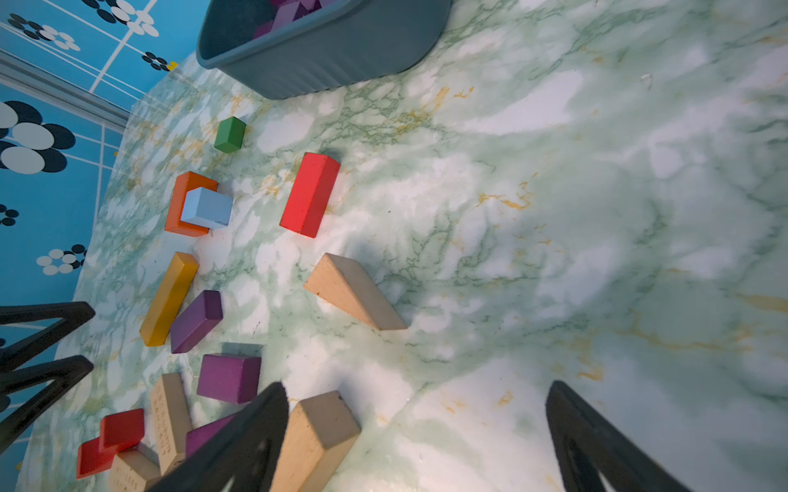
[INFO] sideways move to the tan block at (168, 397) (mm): left: 215
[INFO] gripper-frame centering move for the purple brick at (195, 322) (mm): left: 194, then down: 83
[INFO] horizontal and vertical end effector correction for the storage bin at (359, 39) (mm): left: 34, then up: 117
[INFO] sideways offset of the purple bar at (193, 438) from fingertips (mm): left: 157
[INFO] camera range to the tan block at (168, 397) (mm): 243
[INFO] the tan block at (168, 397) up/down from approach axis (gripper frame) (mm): down: 136
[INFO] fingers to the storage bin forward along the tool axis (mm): 150
